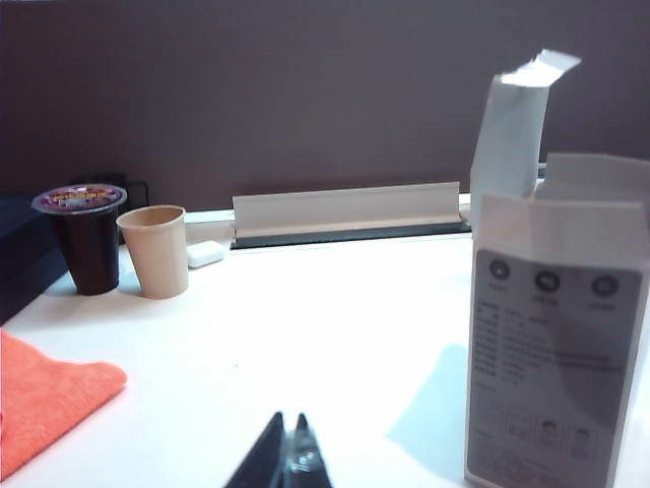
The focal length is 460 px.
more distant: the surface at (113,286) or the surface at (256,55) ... The surface at (256,55).
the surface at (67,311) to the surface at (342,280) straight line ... 0.317 meters.
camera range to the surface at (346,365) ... 0.410 meters.
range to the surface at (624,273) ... 0.195 meters.
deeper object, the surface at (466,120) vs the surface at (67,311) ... The surface at (466,120).
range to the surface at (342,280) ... 0.567 meters.
